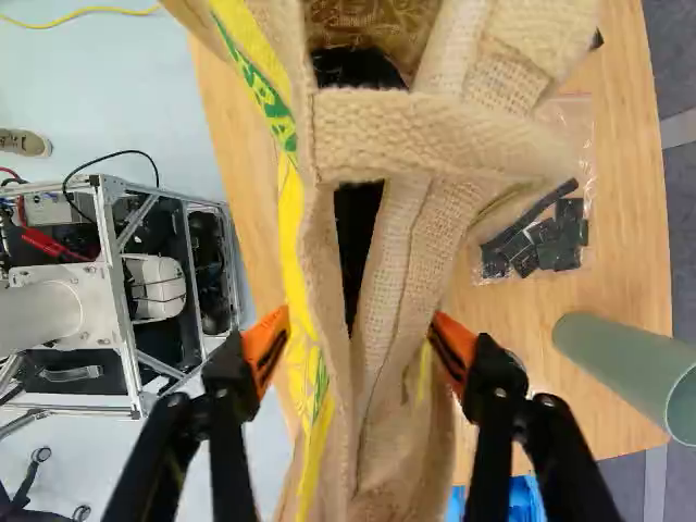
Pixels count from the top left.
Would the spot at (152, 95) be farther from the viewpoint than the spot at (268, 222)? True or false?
True

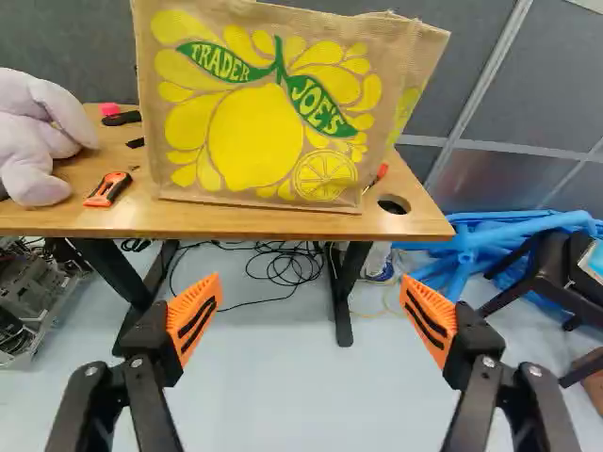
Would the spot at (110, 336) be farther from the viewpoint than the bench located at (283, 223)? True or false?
True

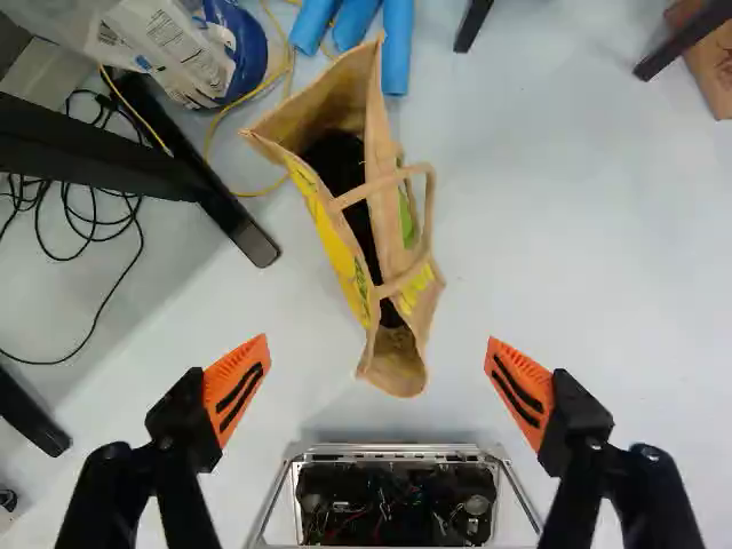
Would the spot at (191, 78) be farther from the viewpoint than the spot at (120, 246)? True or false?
False

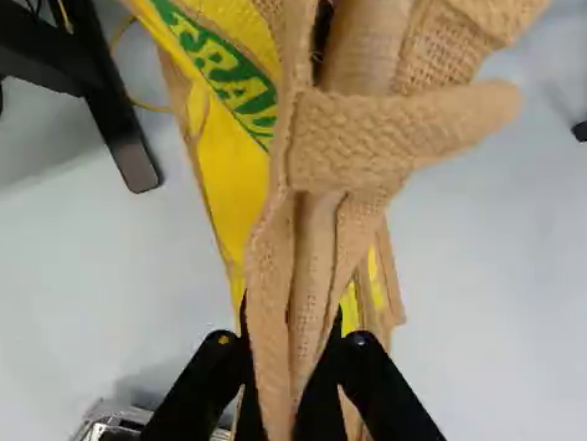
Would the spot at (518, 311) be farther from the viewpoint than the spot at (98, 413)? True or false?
True

